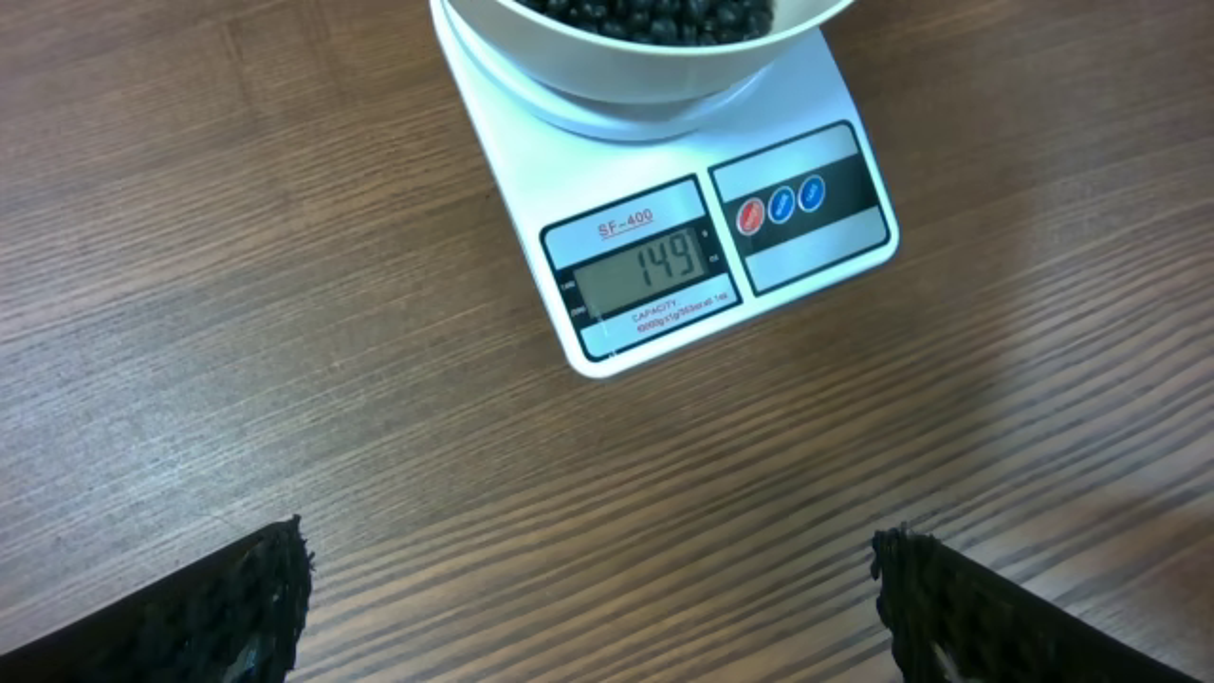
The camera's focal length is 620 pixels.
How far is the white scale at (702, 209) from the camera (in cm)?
26.0
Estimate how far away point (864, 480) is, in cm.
26.3
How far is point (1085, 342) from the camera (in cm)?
28.5
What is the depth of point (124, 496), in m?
0.223
